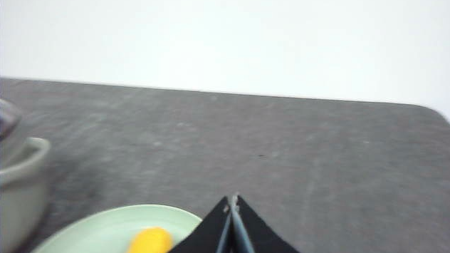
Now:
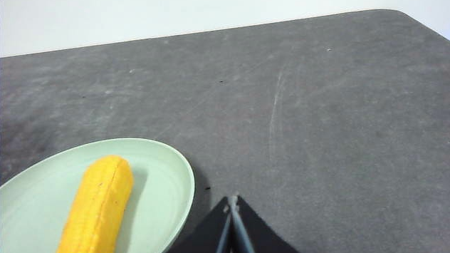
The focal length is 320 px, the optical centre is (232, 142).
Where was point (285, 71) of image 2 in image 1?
[321, 158]
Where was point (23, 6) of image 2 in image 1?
[94, 43]
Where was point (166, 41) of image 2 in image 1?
[215, 98]
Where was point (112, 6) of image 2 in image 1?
[173, 58]
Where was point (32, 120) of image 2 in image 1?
[86, 160]
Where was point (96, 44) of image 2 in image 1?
[150, 87]
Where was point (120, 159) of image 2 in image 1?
[165, 234]
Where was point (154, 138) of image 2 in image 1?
[193, 209]
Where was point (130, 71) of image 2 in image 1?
[179, 125]
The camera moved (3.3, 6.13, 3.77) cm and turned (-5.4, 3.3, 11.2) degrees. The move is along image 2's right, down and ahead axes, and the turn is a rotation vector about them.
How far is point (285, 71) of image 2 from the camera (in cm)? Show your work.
Match in image 1: (321, 158)
Lens distortion: small
Without the rotation = (321, 158) rotated by (5.4, -3.3, -11.2) degrees = (300, 112)
Shift in y = 112 - 71 = 41 px
Pixels from centre = 112 - 142 = -30 px
Depth = (focal length * move down - pixels from centre * move ahead) / shift = (320 * 6.13 - (-30) * 3.77) / 41 = (1961.6 - (-113.1)) / 41 = 2074.7 / 41 = 50.6 cm
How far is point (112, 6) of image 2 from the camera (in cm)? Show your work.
Match in image 1: (173, 58)
Lens distortion: small
Without the rotation = (173, 58) rotated by (5.4, -3.3, -11.2) degrees = (133, 39)
Shift in y = 39 - 6 = 33 px
Pixels from centre = 39 - 142 = -103 px
Depth = (focal length * move down - pixels from centre * move ahead) / shift = (320 * 6.13 - (-103) * 3.77) / 33 = (1961.6 - (-388.31)) / 33 = 2349.91 / 33 = 71.2 cm
